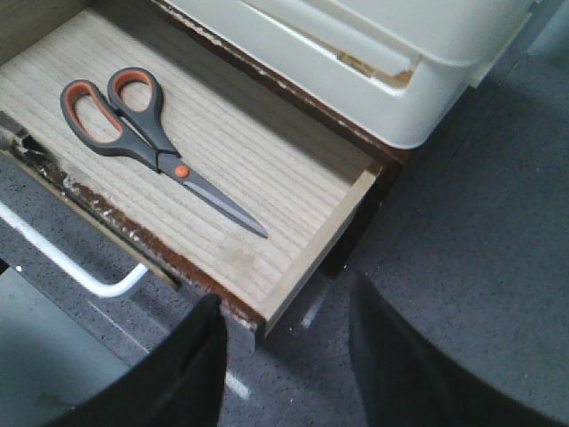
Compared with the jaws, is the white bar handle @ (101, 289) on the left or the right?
left
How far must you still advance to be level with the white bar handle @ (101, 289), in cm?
approx. 12.0cm
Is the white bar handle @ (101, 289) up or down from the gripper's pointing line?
down
